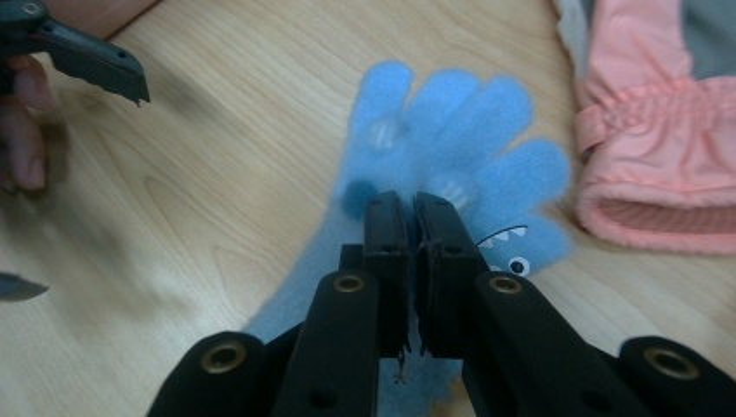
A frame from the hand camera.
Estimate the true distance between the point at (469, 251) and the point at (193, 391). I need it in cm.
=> 5.4 cm
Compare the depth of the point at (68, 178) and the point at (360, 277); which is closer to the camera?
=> the point at (360, 277)
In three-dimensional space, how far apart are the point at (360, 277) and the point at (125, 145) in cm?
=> 20.1 cm
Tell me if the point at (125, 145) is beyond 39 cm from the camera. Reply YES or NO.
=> NO
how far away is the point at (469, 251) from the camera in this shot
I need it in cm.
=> 7.8 cm
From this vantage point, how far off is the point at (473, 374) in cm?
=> 7.3 cm
